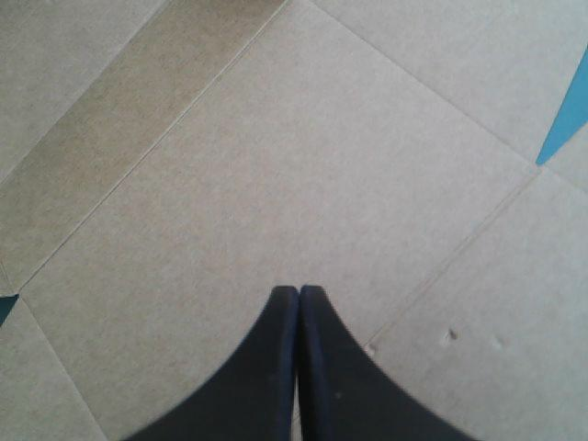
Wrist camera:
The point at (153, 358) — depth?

10.8 in

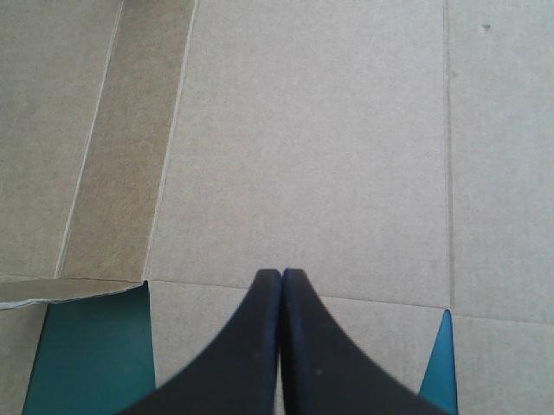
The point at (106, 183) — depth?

13.3 in

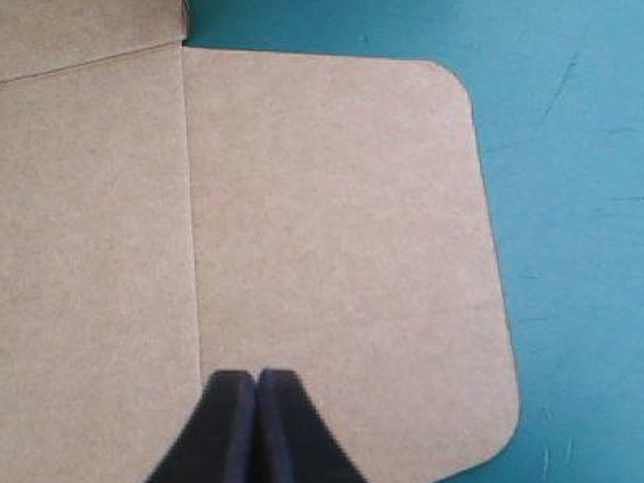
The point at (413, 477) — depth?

9.3 in

